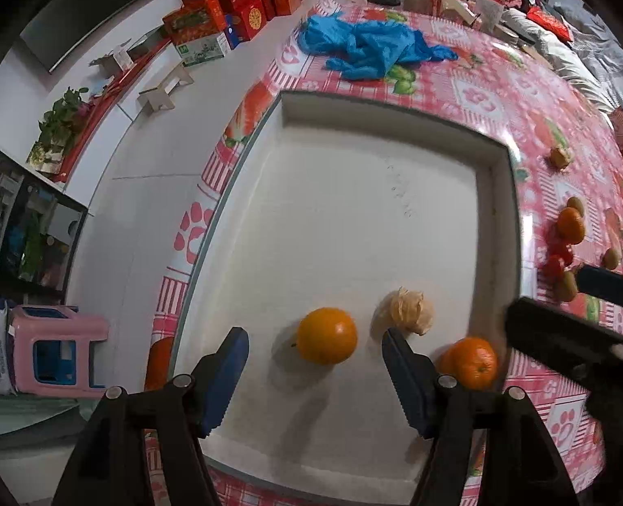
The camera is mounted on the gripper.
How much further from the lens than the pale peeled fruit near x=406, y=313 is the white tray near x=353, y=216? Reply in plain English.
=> Something like 4.6 cm.
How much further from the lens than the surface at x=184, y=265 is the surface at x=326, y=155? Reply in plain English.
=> Something like 3.9 cm.
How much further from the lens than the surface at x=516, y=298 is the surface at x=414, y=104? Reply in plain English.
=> Something like 9.4 cm.
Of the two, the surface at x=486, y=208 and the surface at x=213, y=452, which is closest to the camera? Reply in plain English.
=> The surface at x=213, y=452.
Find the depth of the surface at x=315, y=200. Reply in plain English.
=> I'd estimate 19.3 cm.
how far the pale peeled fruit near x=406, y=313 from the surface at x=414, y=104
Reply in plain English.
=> approx 22.2 cm
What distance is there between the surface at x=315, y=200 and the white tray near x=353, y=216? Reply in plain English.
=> Looks like 3.2 cm.
